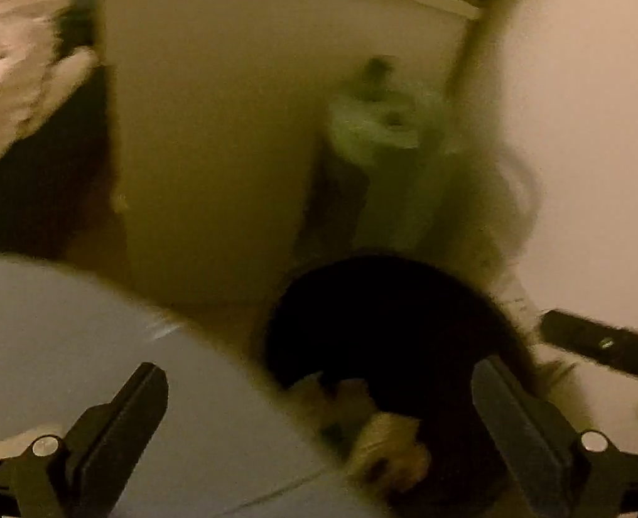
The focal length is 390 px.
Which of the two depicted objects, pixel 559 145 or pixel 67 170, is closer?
pixel 559 145

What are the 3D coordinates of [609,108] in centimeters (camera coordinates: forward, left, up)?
(34.1, -34.8, 18.0)

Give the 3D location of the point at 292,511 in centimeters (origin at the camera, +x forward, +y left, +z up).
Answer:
(16.2, 1.3, -12.5)

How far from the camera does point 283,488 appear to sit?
170 millimetres

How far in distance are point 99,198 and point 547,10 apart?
1214 mm

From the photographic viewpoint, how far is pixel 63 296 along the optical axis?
8.64 inches

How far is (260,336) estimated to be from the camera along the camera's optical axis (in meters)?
0.30

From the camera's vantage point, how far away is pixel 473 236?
60.9cm

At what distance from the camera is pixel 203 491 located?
0.16 meters

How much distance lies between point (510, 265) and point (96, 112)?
47.99 inches

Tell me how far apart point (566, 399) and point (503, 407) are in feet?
1.44

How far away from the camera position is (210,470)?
0.558 ft

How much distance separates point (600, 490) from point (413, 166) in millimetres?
443

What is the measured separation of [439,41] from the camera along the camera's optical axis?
54.3cm

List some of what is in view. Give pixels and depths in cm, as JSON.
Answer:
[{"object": "round black trash bin", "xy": [392, 303], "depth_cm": 45.0}, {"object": "green cylindrical appliance", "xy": [385, 165], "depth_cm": 45.5}, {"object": "white bedside cabinet", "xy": [266, 121], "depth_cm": 59.8}]

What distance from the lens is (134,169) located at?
615mm

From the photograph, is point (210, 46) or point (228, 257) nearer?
point (210, 46)
